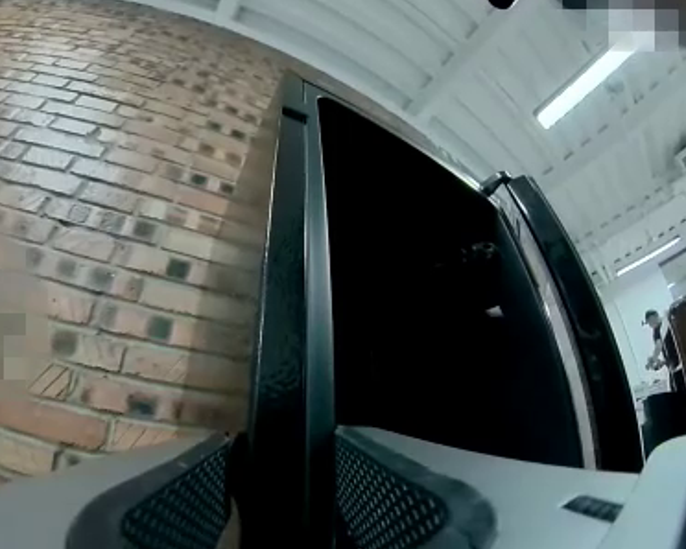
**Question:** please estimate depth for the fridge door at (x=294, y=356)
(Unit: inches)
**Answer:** 4.4 in or so.

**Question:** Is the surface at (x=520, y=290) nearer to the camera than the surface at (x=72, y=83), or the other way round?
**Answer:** The surface at (x=520, y=290) is closer to the camera.

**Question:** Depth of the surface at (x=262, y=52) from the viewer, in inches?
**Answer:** 43.7 in or so.

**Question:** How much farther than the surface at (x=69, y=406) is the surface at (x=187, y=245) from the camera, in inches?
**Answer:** About 8.7 in further away.

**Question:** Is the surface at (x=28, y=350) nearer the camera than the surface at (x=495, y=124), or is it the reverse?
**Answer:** Going with the surface at (x=28, y=350).

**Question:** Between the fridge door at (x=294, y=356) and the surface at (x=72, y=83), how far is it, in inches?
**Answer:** roughly 37.1 in

